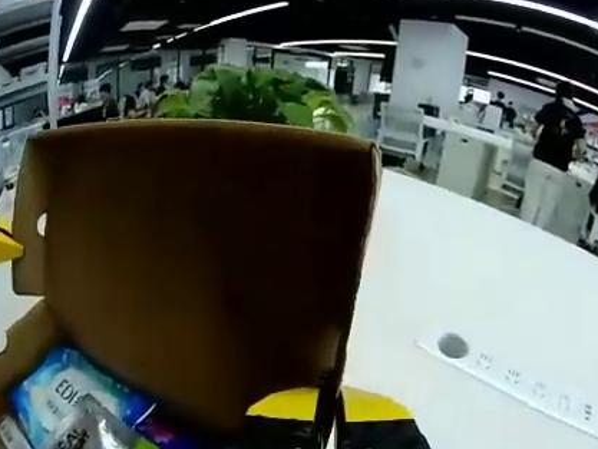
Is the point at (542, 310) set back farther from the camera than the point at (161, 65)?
No.
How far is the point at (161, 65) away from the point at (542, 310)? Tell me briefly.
Estimated: 645.8 cm.
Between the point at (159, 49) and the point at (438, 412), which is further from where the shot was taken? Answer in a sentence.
That would be the point at (159, 49).
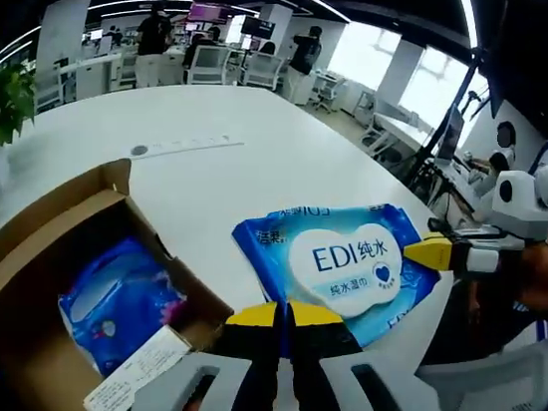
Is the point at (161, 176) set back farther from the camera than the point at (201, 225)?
Yes.
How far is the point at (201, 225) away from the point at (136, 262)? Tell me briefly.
Estimated: 13.2 cm.
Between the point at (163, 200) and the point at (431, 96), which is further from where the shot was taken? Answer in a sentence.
That would be the point at (431, 96).
